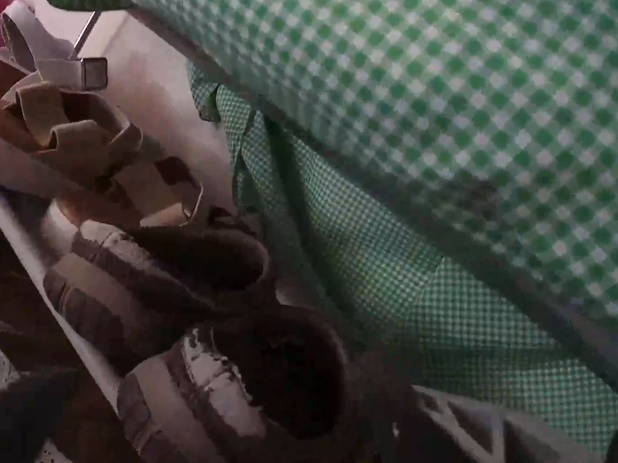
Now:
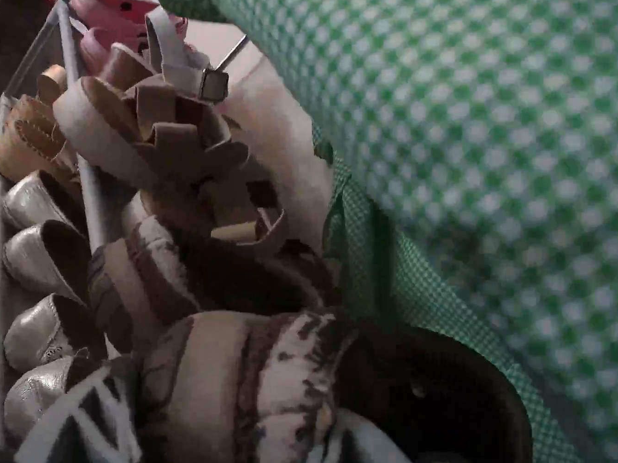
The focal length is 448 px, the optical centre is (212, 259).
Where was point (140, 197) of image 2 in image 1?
[57, 205]
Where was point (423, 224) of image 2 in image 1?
[429, 183]
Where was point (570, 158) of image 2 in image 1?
[561, 111]
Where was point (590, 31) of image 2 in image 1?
[556, 0]
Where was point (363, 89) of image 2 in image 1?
[351, 69]
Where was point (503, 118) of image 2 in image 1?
[498, 85]
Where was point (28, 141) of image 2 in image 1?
out of view
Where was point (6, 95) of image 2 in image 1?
out of view
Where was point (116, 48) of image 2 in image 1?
out of view
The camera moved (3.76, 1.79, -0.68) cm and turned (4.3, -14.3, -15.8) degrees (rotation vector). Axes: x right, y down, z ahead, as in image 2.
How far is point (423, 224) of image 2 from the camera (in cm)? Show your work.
Same point in image 1: (429, 183)
Lens distortion: too large to triangulate
Estimated depth ≈ 10.9 cm
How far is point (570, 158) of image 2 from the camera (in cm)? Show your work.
Same point in image 1: (561, 111)
Lens distortion: too large to triangulate
Estimated depth ≈ 7.4 cm
